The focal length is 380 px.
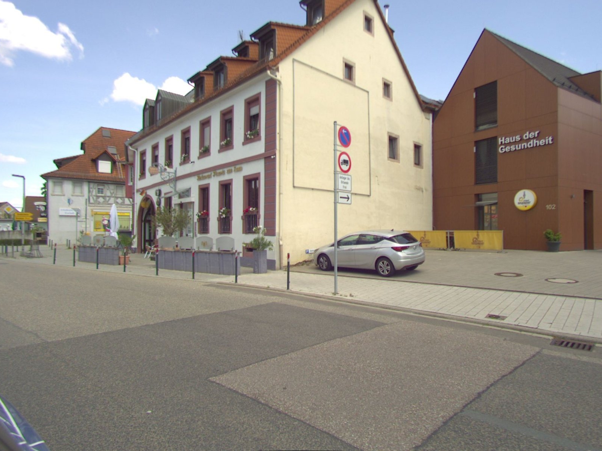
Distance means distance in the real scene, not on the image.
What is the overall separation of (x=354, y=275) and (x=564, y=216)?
11.9 m

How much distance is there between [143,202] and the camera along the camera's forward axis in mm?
25307

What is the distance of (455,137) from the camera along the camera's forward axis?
21843 millimetres

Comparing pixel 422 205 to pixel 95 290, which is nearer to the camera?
pixel 95 290

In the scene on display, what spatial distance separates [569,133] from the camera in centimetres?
1766

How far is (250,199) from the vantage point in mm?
16404

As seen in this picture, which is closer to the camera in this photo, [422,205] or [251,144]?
[251,144]

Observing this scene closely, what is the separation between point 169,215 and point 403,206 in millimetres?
12273

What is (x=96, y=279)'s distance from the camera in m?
11.9

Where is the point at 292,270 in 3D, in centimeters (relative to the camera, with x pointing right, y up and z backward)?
(-32, -158, -1370)

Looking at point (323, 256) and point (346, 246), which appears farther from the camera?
point (323, 256)

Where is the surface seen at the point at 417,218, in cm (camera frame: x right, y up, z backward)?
(674, 41, -2176)

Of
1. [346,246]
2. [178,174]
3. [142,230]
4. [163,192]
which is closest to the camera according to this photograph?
[346,246]

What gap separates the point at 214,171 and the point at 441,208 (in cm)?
1357

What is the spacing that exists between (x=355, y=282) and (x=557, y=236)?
466 inches

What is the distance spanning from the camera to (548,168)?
17.5 metres

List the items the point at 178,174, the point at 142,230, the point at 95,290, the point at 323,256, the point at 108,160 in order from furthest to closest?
1. the point at 108,160
2. the point at 142,230
3. the point at 178,174
4. the point at 323,256
5. the point at 95,290

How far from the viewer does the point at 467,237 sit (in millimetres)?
17838

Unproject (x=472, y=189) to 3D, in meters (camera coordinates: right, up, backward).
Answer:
(9.59, 1.94, -20.94)

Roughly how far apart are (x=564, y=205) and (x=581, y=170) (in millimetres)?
2370

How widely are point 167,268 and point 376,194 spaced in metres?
10.6

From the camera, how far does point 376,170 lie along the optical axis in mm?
19265

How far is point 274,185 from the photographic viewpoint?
14802 mm
